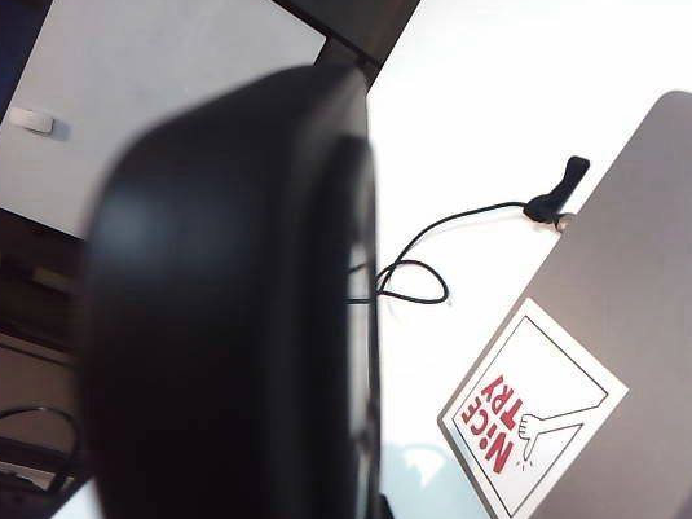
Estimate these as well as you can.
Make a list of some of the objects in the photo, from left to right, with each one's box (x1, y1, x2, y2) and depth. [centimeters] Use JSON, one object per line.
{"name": "black cable", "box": [375, 201, 526, 305], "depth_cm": 54.2}
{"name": "black plastic object", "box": [523, 155, 590, 224], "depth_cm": 36.8}

